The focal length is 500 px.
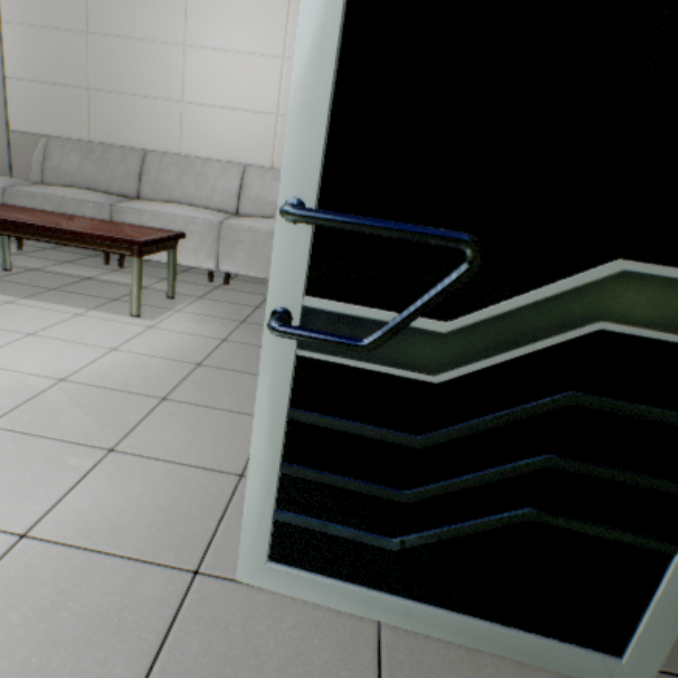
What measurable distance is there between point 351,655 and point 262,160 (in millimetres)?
4983

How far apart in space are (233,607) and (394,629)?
1.36 feet

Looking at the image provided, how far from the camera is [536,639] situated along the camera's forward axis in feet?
3.82

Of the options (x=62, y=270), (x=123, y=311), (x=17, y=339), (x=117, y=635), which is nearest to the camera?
(x=117, y=635)

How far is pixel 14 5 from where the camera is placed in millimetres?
5043

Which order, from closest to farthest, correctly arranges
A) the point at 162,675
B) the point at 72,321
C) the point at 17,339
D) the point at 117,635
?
the point at 162,675, the point at 117,635, the point at 17,339, the point at 72,321

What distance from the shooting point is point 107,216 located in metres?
4.65

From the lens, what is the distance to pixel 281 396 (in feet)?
3.61

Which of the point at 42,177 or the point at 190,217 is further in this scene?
the point at 42,177

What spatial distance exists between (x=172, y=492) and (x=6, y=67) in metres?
5.72

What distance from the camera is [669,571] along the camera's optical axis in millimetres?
1073

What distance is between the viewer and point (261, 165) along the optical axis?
531 cm

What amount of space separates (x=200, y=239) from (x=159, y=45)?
6.82 ft

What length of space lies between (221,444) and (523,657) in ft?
4.09

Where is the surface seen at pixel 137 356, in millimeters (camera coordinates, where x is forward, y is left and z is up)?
(2694, 1136, -103)

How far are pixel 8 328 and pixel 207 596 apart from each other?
236 cm

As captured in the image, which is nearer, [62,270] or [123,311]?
[123,311]

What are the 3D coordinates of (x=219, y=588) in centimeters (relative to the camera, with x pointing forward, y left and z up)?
(124, 32, -66)

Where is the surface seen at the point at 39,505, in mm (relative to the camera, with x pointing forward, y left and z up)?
(1414, 919, -509)

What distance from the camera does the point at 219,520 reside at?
150 centimetres

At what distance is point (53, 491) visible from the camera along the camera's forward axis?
1.49m

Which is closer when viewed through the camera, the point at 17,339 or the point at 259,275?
the point at 17,339

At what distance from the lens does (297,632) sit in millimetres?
1155
